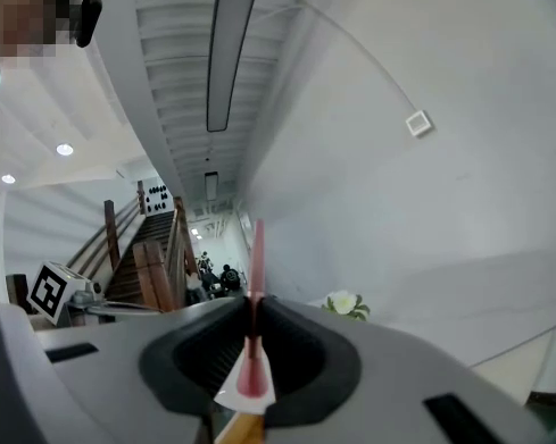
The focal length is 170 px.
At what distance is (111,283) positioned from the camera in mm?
1892

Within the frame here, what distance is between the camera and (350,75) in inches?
29.45

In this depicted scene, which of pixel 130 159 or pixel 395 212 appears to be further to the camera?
pixel 130 159

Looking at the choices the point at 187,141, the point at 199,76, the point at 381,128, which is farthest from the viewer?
the point at 187,141

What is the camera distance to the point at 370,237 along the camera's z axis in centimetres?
99.2

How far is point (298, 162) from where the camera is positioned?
1.464 metres

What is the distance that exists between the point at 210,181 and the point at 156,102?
1.497 metres

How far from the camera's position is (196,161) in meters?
2.444

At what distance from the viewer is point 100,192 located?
225.4 centimetres

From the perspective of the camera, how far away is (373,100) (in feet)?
2.322

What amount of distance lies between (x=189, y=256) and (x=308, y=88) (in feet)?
9.438

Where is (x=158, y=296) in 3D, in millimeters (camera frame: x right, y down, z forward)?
(-720, 474, 858)

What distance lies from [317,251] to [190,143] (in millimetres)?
2074

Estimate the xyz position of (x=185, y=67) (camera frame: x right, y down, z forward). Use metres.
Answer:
(-0.736, -1.298, 0.988)

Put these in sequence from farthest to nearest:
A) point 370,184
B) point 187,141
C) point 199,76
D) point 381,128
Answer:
point 187,141 > point 199,76 > point 370,184 > point 381,128

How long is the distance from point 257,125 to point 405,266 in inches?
82.40

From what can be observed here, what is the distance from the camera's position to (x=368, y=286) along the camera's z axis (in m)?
1.065

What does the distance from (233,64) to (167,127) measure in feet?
3.884

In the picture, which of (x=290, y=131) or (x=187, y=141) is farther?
(x=187, y=141)

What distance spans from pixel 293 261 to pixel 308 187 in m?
0.984

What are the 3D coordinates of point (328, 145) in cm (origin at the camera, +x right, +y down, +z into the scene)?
(35.1, -51.7, 109.9)

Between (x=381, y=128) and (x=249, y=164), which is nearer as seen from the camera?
(x=381, y=128)

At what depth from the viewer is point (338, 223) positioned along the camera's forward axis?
1.218 metres
